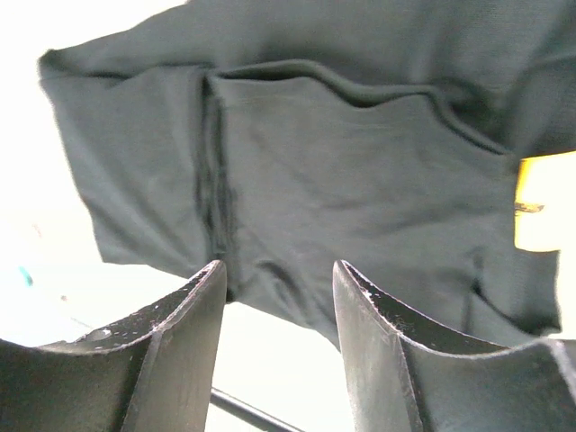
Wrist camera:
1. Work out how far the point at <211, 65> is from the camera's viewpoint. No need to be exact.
About 25 centimeters.
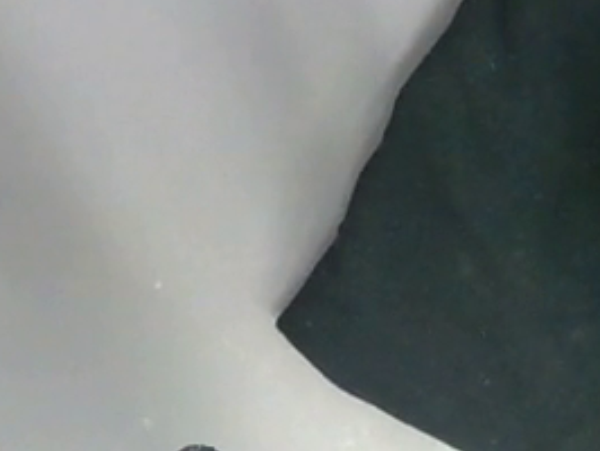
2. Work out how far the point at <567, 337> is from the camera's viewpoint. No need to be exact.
About 25 centimeters.
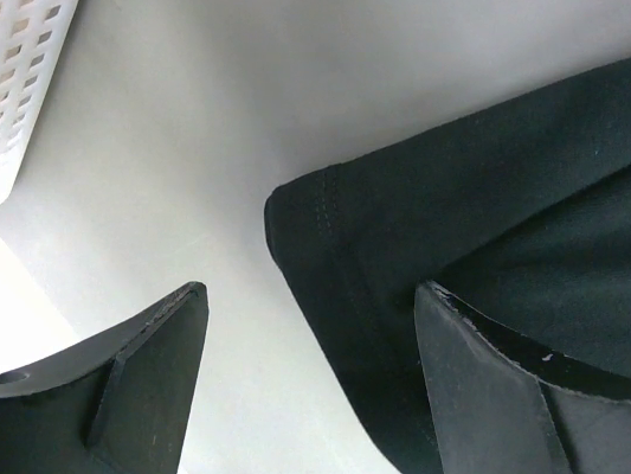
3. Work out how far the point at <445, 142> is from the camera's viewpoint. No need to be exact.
About 12 centimeters.
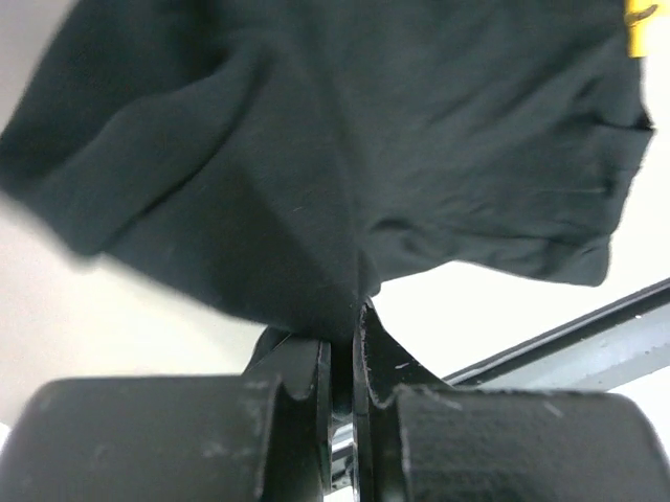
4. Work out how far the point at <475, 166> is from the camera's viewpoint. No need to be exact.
About 28 centimeters.
